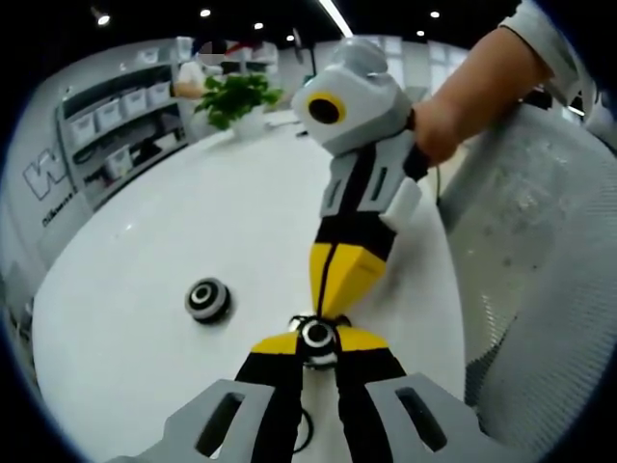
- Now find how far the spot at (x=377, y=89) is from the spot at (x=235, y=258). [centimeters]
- ~20.3cm
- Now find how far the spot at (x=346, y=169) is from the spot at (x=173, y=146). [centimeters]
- ~262.8cm
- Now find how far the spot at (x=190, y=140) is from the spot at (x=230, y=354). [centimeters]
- ~260.7cm
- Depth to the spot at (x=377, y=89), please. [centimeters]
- ~10.2cm
